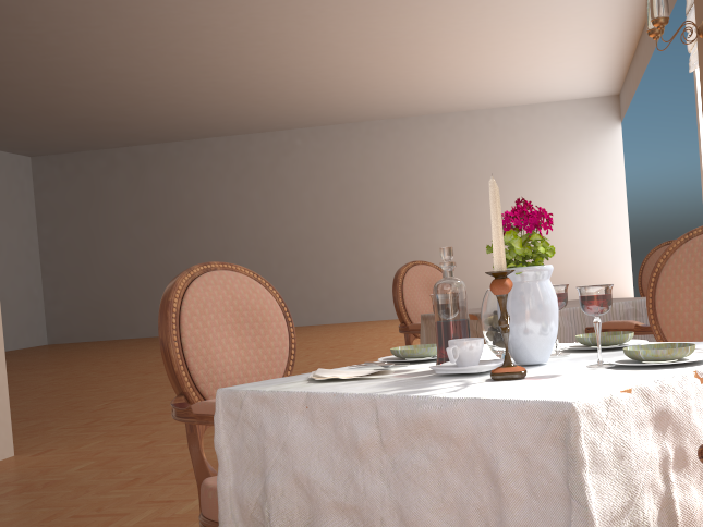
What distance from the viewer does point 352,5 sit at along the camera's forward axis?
11.3 m

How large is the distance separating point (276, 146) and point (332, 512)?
18.6 meters

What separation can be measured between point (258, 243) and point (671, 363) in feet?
61.1

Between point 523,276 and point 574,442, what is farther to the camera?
point 523,276

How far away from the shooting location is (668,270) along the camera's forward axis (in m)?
2.49

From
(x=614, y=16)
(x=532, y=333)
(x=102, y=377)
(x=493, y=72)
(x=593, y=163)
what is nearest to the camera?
(x=532, y=333)

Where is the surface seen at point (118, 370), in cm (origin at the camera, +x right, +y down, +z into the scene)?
(-278, 129, 1166)

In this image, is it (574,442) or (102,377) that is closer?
(574,442)

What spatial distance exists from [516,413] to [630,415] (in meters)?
0.17

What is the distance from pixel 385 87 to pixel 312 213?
425 cm

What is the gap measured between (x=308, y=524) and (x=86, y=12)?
1017cm

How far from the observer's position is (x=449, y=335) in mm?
1744

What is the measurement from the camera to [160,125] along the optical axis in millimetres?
18301

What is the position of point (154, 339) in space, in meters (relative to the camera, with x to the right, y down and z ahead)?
(-3.90, 1.51, 19.38)

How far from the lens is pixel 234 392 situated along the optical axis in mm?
1739

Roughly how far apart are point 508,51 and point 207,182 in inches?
320

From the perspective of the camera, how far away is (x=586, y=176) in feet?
60.9

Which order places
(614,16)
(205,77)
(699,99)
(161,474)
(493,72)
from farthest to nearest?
(493,72) → (205,77) → (614,16) → (699,99) → (161,474)

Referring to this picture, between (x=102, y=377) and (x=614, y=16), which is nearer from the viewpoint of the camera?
(x=102, y=377)

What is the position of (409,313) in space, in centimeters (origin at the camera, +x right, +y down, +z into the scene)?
(29, 25, 488)

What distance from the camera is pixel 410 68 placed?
14.8 m

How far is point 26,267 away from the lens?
2044 cm

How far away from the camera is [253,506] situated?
1710 millimetres
